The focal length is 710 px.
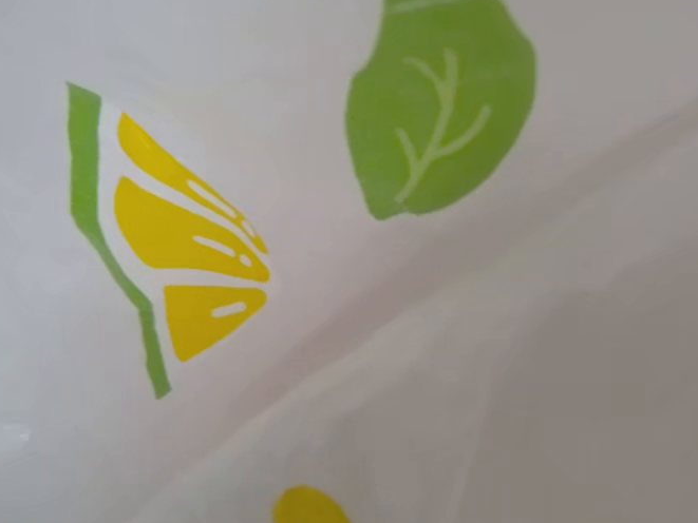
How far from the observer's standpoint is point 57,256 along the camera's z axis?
0.621 ft

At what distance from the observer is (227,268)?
17.9 centimetres

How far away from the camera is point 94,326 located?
19.2cm

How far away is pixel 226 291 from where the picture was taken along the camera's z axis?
0.595 ft

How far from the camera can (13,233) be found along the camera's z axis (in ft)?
0.62
